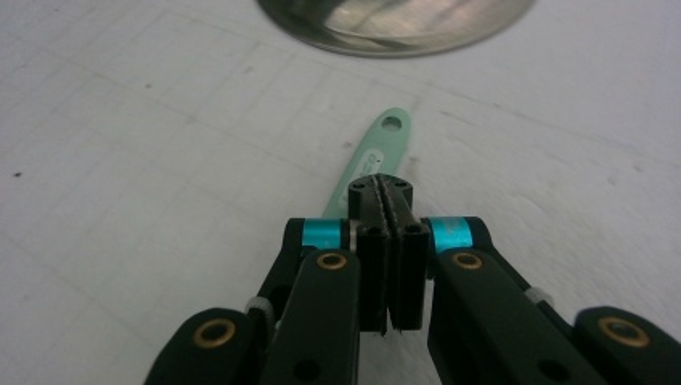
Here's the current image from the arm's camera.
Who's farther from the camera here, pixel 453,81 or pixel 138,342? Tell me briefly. Comparing pixel 453,81 with pixel 138,342, the object at greater depth is pixel 453,81.
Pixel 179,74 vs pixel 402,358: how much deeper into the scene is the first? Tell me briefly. From the viewpoint, pixel 179,74 is farther than pixel 402,358 by approximately 58 mm.
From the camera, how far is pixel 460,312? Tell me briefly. Pixel 460,312 has a depth from the camera of 58 mm.
